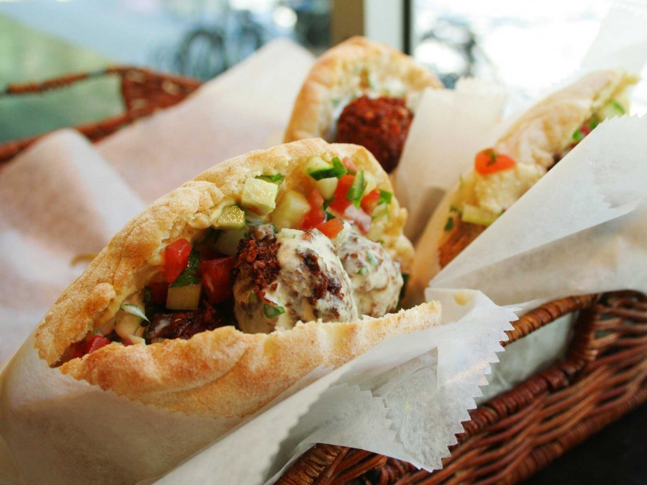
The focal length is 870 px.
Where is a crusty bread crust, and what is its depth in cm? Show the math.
Location: (226, 349)
Edge pixels: (41, 352), (410, 246)
Span in the image = √((410 - 41)² + (352 - 246)²) = 384 px
Real span ≈ 13.0 cm
Depth = focal length · real span / span in the image = 870 · 13.0 / 384 = 29.5 cm
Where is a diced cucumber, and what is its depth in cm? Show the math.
Location: (290, 210)
Edge pixels: (277, 227), (303, 195)
Span in the image = √((303 - 277)² + (227 - 195)²) = 41 px
Real span ≈ 1.6 cm
Depth = focal length · real span / span in the image = 870 · 1.6 / 41 = 34.0 cm
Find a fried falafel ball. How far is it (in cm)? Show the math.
Location: (290, 282)
Edge pixels: (233, 283), (350, 282)
Span in the image = √((350 - 233)² + (283 - 282)²) = 117 px
Real span ≈ 4.1 cm
Depth = focal length · real span / span in the image = 870 · 4.1 / 117 = 30.5 cm
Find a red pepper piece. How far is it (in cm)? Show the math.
Location: (218, 278)
Edge pixels: (217, 303), (219, 258)
Span in the image = √((219 - 217)² + (303 - 258)²) = 45 px
Real span ≈ 1.6 cm
Depth = focal length · real span / span in the image = 870 · 1.6 / 45 = 30.9 cm
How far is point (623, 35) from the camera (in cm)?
42.2
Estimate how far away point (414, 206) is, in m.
0.470
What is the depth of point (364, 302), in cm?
34.0
